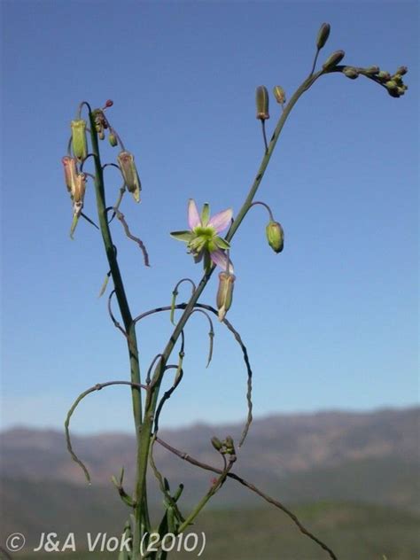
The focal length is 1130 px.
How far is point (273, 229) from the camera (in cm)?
22.1
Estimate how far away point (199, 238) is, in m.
0.223
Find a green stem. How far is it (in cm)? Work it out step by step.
Position in the image: (197, 294)
Edge pixels: (133, 556), (321, 71)
Apparent span = √((321 - 133)² + (556 - 71)²) = 520 px
Physical span ≈ 10.1 cm
Distance from the camera = focal length × physical span / apparent span = 1130 × 10.1 / 520 = 21.9 cm
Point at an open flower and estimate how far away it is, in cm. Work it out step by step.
Position in the image: (206, 236)
Edge pixels: (191, 198), (230, 273)
Apparent span = √((230 - 191)² + (273 - 198)²) = 85 px
Physical span ≈ 1.7 cm
Distance from the camera = focal length × physical span / apparent span = 1130 × 1.7 / 85 = 22.6 cm
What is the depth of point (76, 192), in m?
0.218
